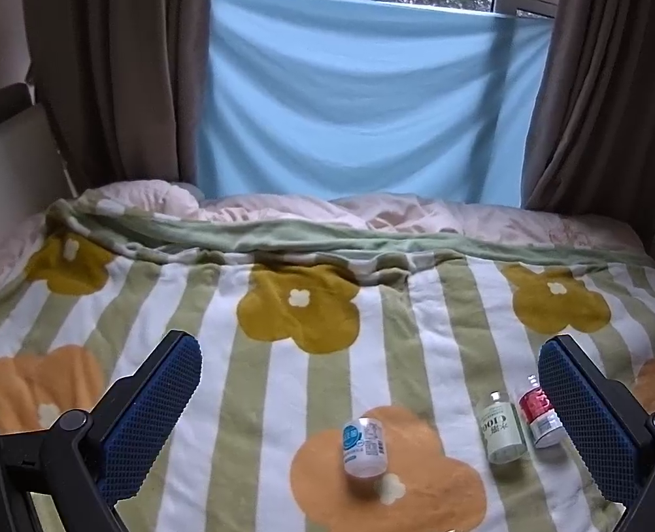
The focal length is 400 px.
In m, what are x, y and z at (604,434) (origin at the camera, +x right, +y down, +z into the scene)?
(0.062, 0.041, 0.070)

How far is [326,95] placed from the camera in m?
1.06

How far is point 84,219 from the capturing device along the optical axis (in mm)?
872

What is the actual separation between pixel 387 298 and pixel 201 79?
0.76 meters

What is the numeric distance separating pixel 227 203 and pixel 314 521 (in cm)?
85.0

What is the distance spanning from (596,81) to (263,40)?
0.95m

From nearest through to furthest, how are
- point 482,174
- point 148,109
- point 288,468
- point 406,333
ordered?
1. point 288,468
2. point 406,333
3. point 148,109
4. point 482,174

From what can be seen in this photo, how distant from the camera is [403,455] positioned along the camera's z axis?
1.850ft

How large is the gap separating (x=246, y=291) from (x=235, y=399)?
27.0 centimetres

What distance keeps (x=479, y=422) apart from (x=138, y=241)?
819 millimetres

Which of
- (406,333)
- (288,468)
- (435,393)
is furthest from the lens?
(406,333)

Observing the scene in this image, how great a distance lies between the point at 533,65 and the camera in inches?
39.25

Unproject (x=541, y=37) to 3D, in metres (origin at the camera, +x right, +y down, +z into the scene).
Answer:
(0.646, -0.696, 0.955)

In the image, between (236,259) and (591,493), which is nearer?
(591,493)

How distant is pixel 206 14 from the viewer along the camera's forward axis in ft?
2.97

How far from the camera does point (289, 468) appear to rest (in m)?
0.54

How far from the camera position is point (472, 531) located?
1.461 ft

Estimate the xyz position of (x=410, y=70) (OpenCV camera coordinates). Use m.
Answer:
(0.230, -0.554, 1.030)

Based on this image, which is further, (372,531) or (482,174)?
(482,174)

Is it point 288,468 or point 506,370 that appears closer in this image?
point 288,468

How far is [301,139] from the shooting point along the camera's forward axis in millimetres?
1128

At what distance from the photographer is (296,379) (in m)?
0.68

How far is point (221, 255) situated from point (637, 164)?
4.026ft
